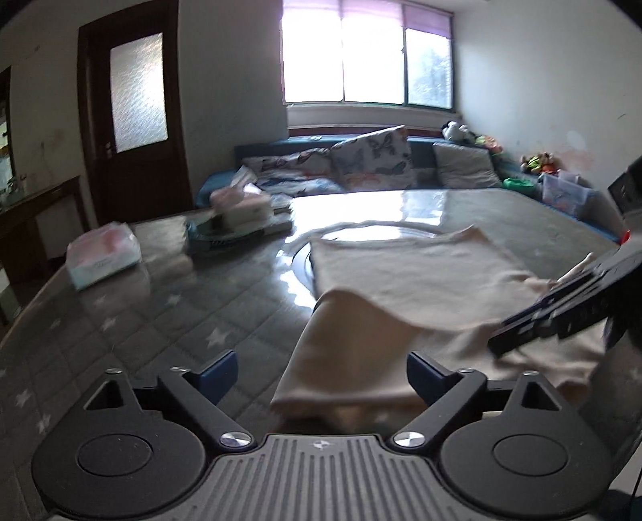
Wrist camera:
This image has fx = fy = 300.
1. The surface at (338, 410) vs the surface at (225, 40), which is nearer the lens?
The surface at (338, 410)
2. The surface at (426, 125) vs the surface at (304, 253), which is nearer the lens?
The surface at (304, 253)
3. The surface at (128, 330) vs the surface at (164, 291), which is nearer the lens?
The surface at (128, 330)
